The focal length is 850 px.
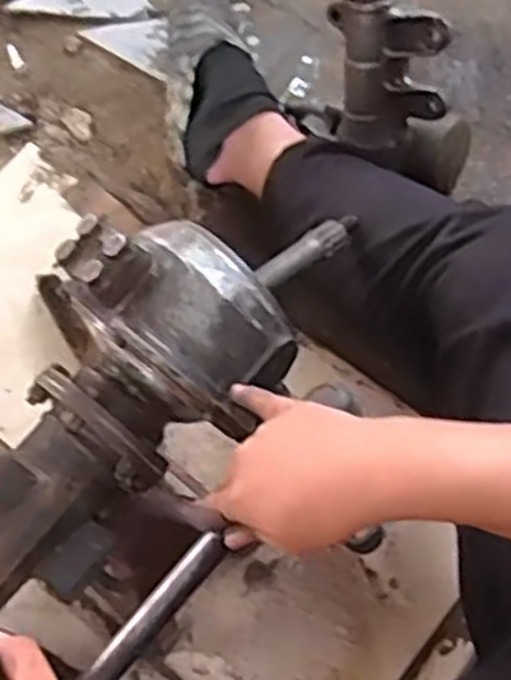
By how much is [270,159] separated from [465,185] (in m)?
0.25

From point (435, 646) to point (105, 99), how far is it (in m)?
0.81

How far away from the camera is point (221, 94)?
100.7cm

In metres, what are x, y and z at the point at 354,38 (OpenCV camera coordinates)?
(0.101, -0.299, 0.877)

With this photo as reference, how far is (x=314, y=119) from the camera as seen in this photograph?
103.0 centimetres

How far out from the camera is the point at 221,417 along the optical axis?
64.4cm

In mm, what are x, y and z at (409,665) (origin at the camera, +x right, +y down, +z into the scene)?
(158, 335, 841)

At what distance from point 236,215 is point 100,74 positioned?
30.4cm

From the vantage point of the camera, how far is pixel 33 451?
654mm

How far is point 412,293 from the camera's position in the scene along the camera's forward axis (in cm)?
78.1

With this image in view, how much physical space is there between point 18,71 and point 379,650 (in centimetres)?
87.9

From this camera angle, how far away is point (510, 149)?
104.7 cm

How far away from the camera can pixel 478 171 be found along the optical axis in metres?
1.05

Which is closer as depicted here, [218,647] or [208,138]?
[218,647]

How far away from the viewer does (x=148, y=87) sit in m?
1.17

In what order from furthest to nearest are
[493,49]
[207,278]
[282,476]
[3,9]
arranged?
[3,9] → [493,49] → [207,278] → [282,476]

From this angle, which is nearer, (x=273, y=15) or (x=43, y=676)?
(x=43, y=676)

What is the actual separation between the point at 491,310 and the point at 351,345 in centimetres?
33.8

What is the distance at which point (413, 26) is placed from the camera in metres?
0.86

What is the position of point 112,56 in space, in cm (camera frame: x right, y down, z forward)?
(-18.7, -37.3, 118.8)

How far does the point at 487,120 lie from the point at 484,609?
68.1cm

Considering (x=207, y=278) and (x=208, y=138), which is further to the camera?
(x=208, y=138)

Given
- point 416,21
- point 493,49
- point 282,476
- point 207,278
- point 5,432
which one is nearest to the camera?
point 282,476
